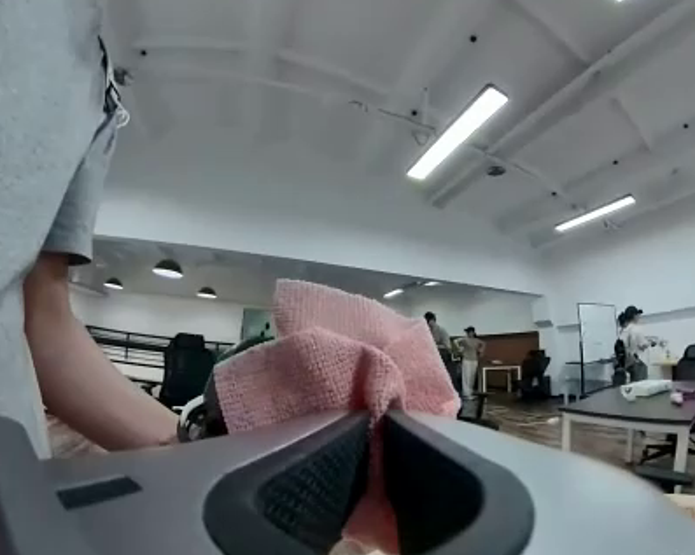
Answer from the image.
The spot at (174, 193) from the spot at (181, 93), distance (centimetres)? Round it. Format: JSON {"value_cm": 121}
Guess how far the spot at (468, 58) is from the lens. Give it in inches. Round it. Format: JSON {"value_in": 75}
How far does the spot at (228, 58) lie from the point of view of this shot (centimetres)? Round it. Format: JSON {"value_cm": 215}
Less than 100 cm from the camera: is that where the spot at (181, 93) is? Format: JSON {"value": false}
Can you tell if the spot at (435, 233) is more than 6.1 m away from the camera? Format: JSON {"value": false}
